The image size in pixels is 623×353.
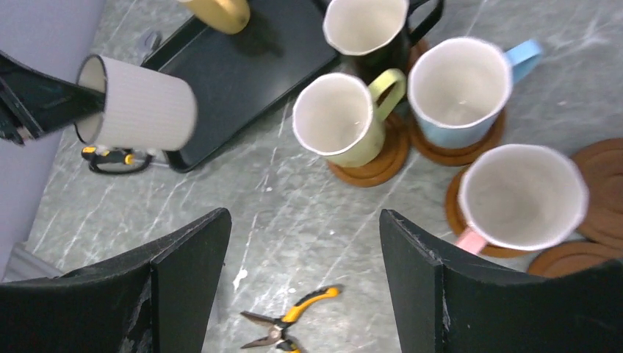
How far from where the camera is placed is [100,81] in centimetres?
33.3

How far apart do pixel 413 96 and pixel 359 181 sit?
0.477 feet

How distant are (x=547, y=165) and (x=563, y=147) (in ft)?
0.405

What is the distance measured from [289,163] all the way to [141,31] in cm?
43.5

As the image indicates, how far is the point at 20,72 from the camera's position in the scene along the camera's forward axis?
28.8 cm

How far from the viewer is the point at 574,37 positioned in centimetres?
35.2

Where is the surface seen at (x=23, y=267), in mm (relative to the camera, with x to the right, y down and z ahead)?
(-584, 183, 628)

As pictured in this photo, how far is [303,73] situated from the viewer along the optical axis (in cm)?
46.8

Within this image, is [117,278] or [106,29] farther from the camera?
[106,29]

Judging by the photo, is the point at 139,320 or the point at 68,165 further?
the point at 68,165

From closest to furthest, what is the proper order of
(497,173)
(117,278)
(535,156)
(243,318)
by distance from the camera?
(117,278) < (535,156) < (497,173) < (243,318)

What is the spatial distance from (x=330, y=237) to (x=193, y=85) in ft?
1.154

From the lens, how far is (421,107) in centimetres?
30.2

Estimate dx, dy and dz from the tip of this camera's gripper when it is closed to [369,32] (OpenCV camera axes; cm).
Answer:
(5.8, -16.3, 17.3)

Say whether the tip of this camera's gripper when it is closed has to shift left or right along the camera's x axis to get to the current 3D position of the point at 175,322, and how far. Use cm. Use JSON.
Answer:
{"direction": "left", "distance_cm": 3.6}

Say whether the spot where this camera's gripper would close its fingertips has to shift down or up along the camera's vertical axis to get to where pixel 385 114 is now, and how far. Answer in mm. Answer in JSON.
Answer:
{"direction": "up", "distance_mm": 87}

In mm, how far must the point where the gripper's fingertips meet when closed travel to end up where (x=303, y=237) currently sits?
289

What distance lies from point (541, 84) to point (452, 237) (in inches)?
7.83

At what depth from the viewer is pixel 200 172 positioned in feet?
1.676

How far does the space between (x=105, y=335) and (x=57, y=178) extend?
756mm

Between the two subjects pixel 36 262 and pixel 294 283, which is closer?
pixel 294 283

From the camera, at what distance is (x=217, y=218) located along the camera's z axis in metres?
0.133

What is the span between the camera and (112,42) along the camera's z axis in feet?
2.122

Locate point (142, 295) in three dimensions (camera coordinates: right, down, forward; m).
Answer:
(-0.042, 0.029, 0.075)

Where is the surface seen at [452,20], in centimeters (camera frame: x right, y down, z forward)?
(17.2, -19.7, 40.4)

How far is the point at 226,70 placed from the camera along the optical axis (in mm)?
523

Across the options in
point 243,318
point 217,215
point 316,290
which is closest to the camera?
point 217,215
